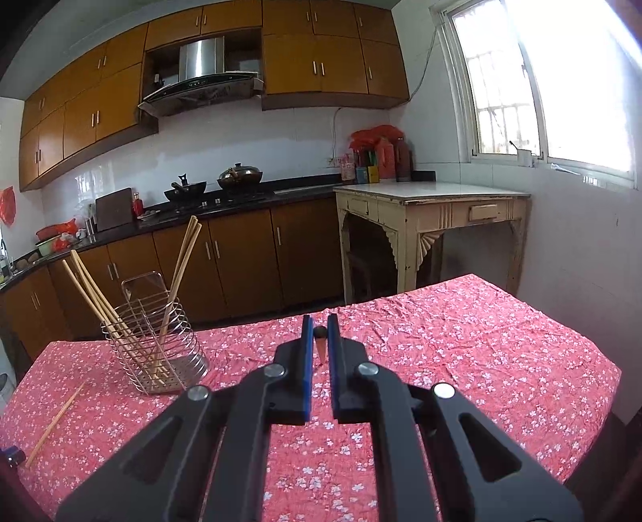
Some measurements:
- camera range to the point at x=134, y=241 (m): 1.20
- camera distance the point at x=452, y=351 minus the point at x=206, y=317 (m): -1.16
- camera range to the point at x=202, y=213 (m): 1.29
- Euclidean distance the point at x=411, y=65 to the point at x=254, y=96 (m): 1.27
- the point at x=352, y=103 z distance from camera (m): 1.71
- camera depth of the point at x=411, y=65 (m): 1.38
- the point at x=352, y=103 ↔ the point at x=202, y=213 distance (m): 1.45
